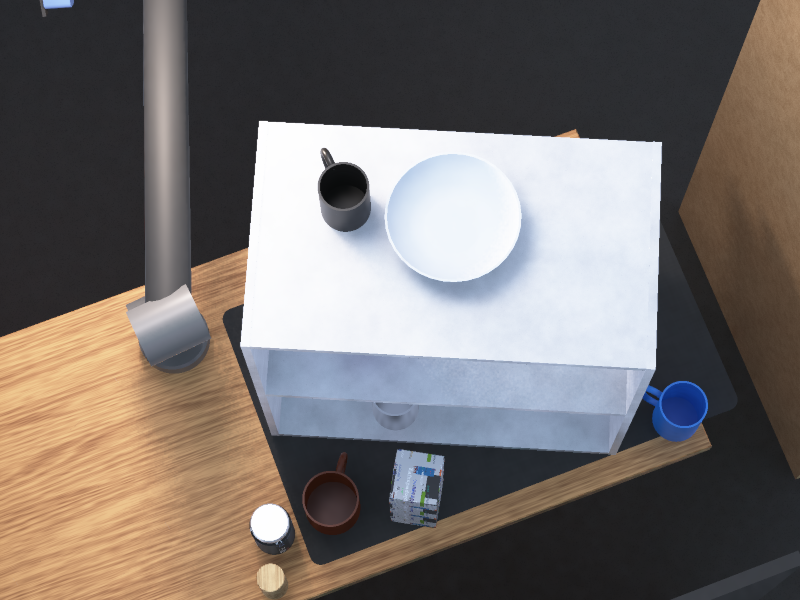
<question>I want to know how far the bowl at (453, 216) is from the camera.
Options: 8.6 ft | 15.1 ft</question>
<answer>8.6 ft</answer>
<question>For the mug at (343, 194) and the spot at (649, 50), which is farther from the camera?
Options: the mug at (343, 194) | the spot at (649, 50)</question>
<answer>the spot at (649, 50)</answer>
<question>Distance, the cylinder at (272, 581) to the bowl at (453, 216)?
Options: 2.2 ft | 9.9 ft | 4.7 ft | 21.1 ft</question>
<answer>2.2 ft</answer>
<question>What's the camera depth reading for the box at (416, 488)?
Options: 20.3 ft | 43.5 ft | 9.4 ft | 4.4 ft</question>
<answer>9.4 ft</answer>
<question>How far apart, point to point, are the spot at (567, 362) and the box at (416, 488)?
Options: 1.3 ft | 2.5 ft</question>
<answer>1.3 ft</answer>
